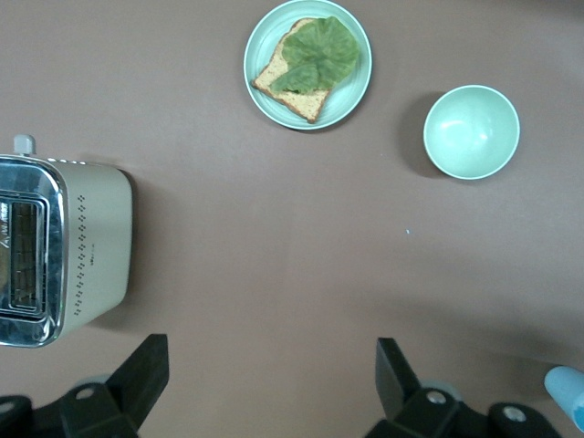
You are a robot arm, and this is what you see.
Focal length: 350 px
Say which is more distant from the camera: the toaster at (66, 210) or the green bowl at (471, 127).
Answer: green bowl
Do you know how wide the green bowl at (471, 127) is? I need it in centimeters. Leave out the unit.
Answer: 13.4
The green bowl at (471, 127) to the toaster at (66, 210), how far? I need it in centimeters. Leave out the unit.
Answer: 59.4
